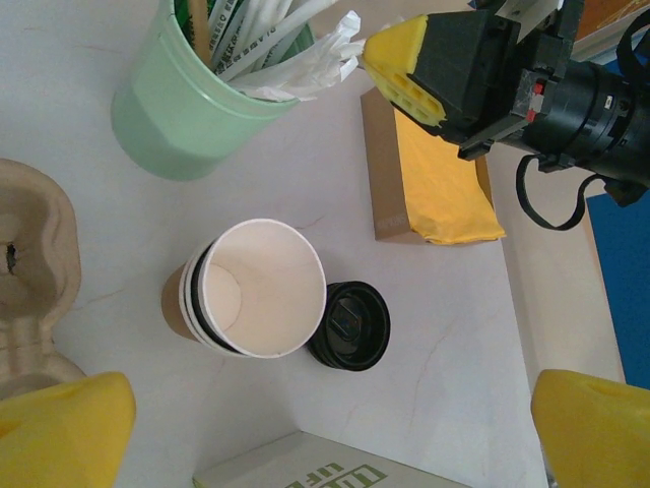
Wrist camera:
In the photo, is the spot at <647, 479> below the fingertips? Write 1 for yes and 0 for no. 1
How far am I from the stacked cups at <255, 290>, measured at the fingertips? roughly 25 cm
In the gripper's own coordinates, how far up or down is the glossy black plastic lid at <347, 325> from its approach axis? down by 19 cm
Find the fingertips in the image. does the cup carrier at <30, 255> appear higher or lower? higher
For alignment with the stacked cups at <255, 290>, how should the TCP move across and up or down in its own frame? left by 6 cm / down by 11 cm
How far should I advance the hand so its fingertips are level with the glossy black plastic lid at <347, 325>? roughly 27 cm
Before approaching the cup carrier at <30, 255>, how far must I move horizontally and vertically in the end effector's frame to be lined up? left by 18 cm / down by 4 cm
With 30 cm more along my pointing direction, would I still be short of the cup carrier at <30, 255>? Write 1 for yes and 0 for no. 0
